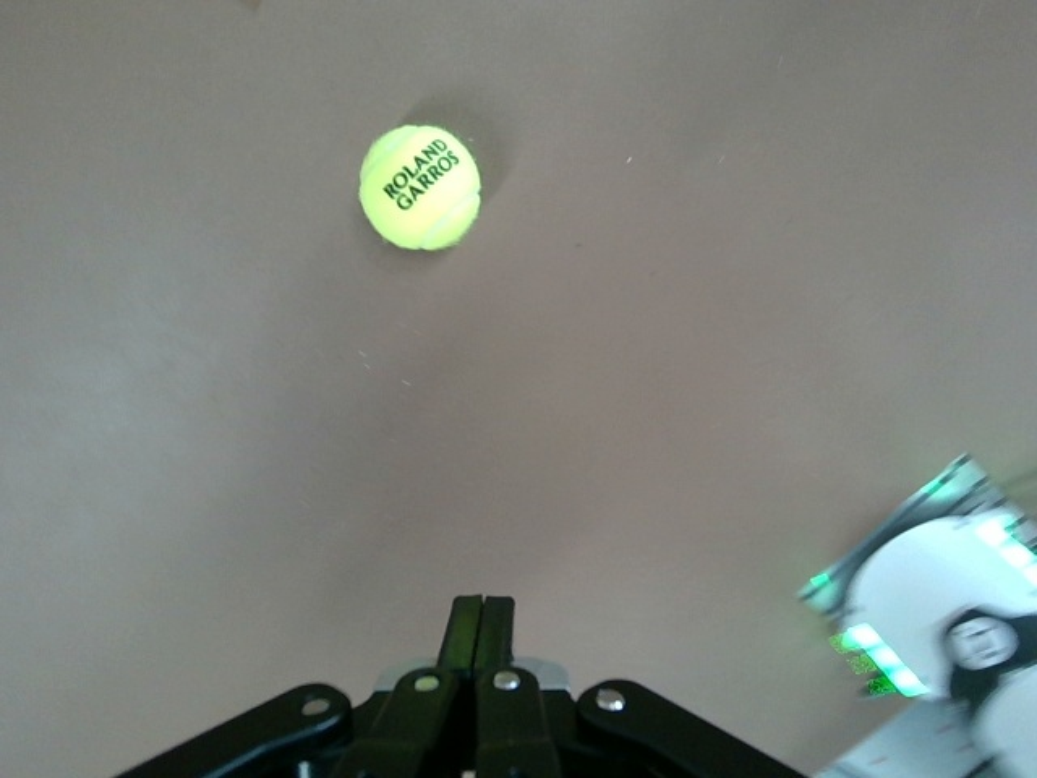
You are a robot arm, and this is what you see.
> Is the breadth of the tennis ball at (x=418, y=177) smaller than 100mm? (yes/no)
Yes.
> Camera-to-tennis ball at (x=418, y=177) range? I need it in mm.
331mm.
